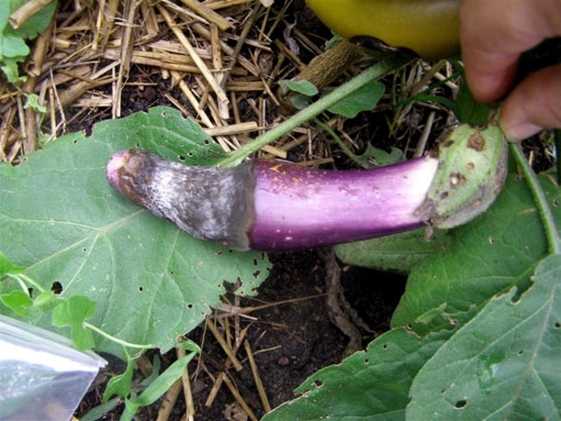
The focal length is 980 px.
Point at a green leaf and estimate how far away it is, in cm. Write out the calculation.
Position in the image: (393, 250)
Edges: (339, 258), (450, 242)
Size in the image = sqrt((450 - 339)^2 + (258 - 242)^2) = 112 px
Real size: about 4.7 cm
Distance from the camera = focal length * real size / size in the image = 980 * 4.7 / 112 = 41.1 cm
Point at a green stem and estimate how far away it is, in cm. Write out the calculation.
Position in the image: (317, 108)
Edges: (218, 165), (408, 56)
Size in the image = sqrt((408 - 218)^2 + (165 - 56)^2) = 219 px
Real size: about 8.9 cm
Distance from the camera = focal length * real size / size in the image = 980 * 8.9 / 219 = 39.8 cm
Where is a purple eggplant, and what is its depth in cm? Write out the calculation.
Position in the image: (275, 198)
Edges: (112, 185), (418, 206)
Size in the image = sqrt((418 - 112)^2 + (206 - 185)^2) = 307 px
Real size: about 11.3 cm
Distance from the camera = focal length * real size / size in the image = 980 * 11.3 / 307 = 36.1 cm
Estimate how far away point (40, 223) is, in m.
0.392
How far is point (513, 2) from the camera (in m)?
0.301
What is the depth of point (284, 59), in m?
0.449
